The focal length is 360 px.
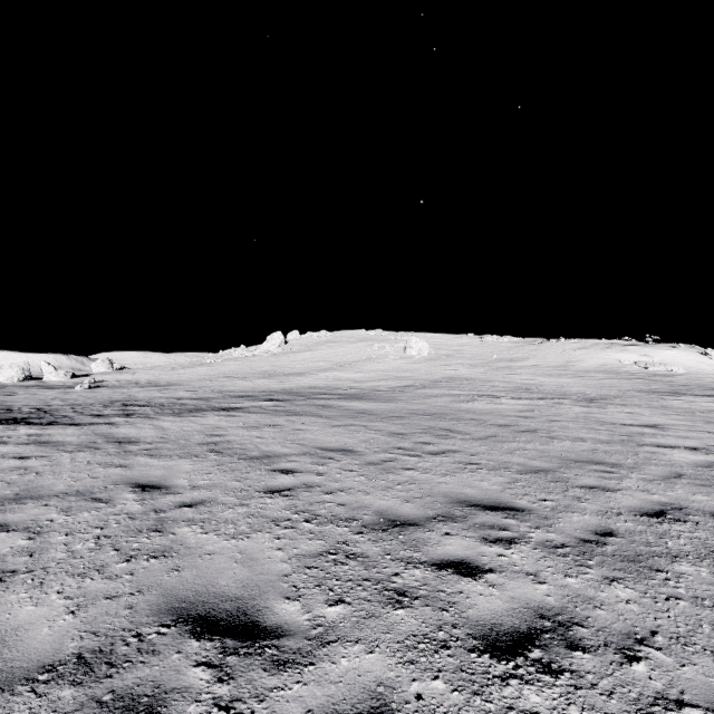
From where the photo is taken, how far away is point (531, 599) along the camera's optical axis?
3338mm

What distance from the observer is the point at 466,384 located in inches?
1000

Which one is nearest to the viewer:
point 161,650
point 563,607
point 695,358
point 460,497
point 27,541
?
point 161,650

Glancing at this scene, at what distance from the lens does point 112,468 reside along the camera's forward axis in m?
7.12

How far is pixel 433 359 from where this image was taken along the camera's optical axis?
40.3 metres

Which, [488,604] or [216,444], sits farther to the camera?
[216,444]

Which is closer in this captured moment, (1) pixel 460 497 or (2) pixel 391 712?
(2) pixel 391 712

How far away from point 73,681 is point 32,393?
31614mm

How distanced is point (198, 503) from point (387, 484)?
3.13 m

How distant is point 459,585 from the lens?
11.6 ft

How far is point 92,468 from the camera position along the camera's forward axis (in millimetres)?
7109

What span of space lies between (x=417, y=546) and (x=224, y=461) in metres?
4.93

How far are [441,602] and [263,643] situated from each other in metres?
1.58

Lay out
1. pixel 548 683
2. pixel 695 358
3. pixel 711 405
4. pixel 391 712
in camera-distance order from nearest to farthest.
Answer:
pixel 391 712
pixel 548 683
pixel 711 405
pixel 695 358

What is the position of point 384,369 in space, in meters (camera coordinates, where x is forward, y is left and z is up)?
(35.84, -2.74, -1.29)

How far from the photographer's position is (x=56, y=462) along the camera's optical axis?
7.47 m

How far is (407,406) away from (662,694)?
553 inches

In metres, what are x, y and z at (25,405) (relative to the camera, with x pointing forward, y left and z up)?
(17.53, 16.30, -2.38)

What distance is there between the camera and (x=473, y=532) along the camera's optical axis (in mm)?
4645

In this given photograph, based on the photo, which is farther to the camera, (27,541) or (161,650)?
(27,541)

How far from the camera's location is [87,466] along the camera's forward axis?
7.18 metres

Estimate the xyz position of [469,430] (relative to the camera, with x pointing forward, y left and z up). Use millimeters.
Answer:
(11352, -3565, -2324)

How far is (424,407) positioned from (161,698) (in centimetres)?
1450
